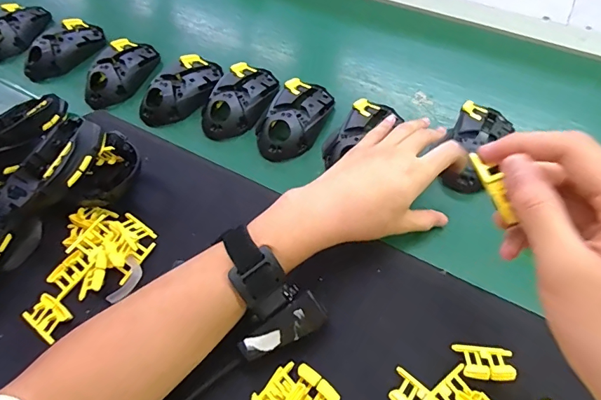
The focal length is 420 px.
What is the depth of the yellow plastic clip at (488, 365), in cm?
31.5
